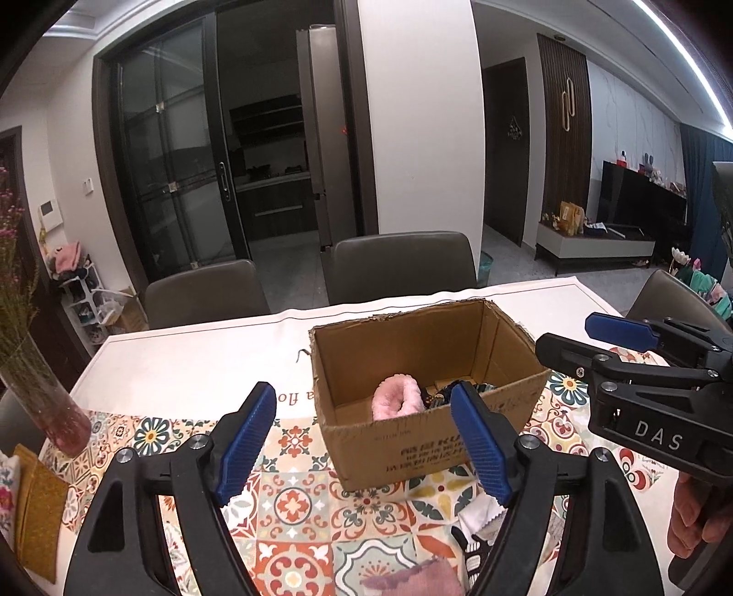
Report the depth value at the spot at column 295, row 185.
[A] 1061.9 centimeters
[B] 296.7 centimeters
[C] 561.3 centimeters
B
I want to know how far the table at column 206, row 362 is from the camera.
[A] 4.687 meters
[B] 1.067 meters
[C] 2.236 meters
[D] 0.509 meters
D
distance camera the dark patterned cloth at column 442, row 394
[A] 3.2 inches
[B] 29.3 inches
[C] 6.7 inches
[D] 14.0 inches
D
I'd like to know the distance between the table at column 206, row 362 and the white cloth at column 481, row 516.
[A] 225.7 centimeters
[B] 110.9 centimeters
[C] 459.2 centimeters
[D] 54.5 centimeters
D
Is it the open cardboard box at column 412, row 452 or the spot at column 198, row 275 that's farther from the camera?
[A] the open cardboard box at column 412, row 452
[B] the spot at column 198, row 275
B
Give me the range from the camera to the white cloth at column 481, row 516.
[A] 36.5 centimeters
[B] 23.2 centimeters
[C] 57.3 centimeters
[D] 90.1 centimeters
B
